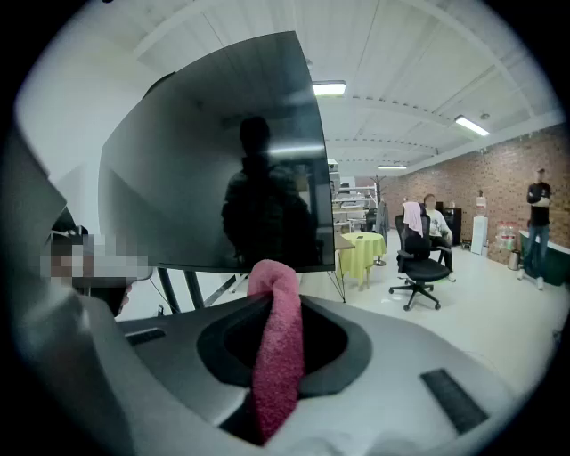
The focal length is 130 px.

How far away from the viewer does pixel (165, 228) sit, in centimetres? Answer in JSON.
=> {"answer_cm": 30.4}
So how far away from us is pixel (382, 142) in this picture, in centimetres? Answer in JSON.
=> {"answer_cm": 251.8}
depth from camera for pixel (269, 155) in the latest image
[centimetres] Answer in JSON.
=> {"answer_cm": 25.2}
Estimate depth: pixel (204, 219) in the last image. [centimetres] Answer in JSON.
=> {"answer_cm": 28.3}
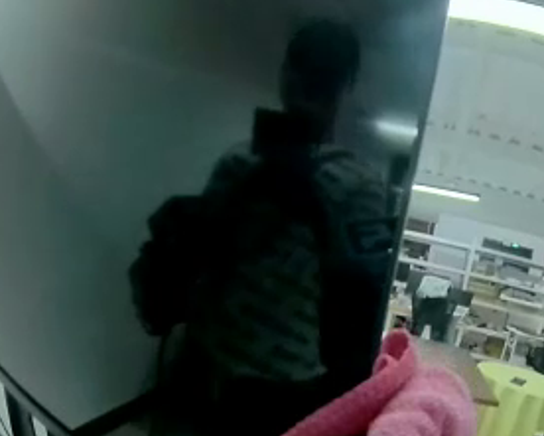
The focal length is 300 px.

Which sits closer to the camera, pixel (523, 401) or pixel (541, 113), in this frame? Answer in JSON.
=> {"answer": "pixel (523, 401)"}
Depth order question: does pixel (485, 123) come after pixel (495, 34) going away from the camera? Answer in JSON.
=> {"answer": true}
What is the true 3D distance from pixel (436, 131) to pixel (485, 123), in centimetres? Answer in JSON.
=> {"answer_cm": 58.6}
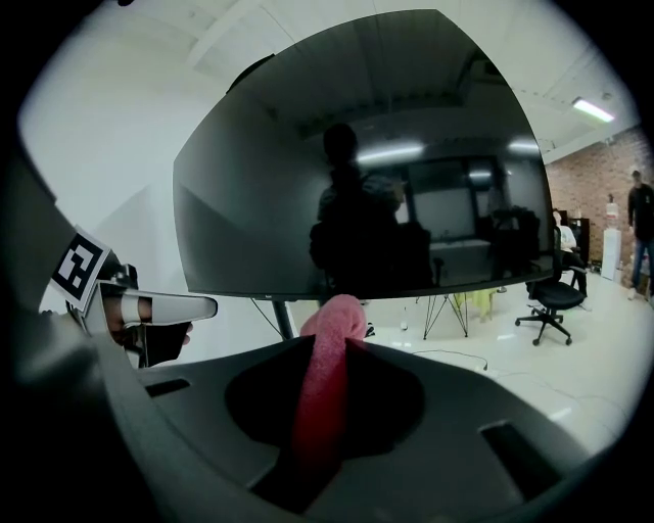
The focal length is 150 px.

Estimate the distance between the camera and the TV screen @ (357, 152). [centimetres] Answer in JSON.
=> {"answer_cm": 22.4}
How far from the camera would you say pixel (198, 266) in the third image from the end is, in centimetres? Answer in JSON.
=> {"answer_cm": 29.7}
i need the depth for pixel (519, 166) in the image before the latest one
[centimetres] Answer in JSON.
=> {"answer_cm": 262.2}
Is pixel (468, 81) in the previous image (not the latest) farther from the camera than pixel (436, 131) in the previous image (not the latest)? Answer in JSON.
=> {"answer": false}
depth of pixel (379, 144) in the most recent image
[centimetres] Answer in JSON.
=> {"answer_cm": 20.9}
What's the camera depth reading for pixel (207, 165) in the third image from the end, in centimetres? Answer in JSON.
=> {"answer_cm": 27.2}
